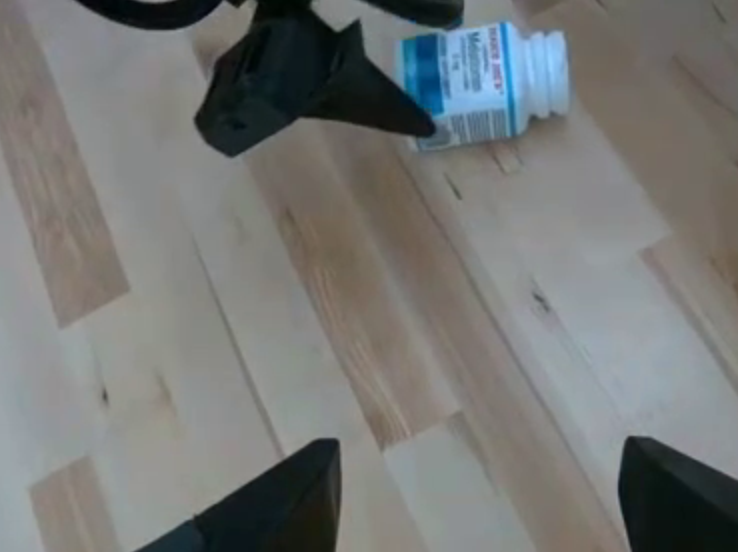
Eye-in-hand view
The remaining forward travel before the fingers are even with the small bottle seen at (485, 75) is 0.245 metres.
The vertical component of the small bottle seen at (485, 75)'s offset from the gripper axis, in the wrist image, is 0.074 metres up.
